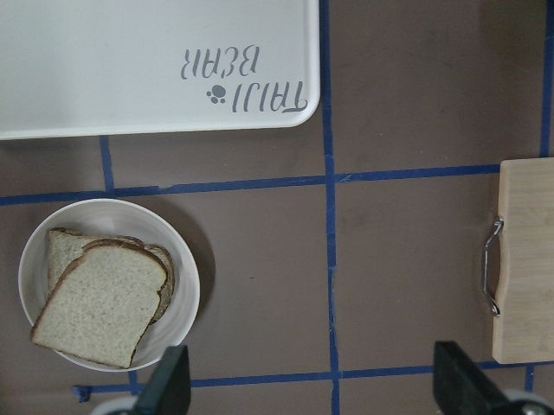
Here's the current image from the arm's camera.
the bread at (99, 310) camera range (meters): 0.424
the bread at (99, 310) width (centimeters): 10.1
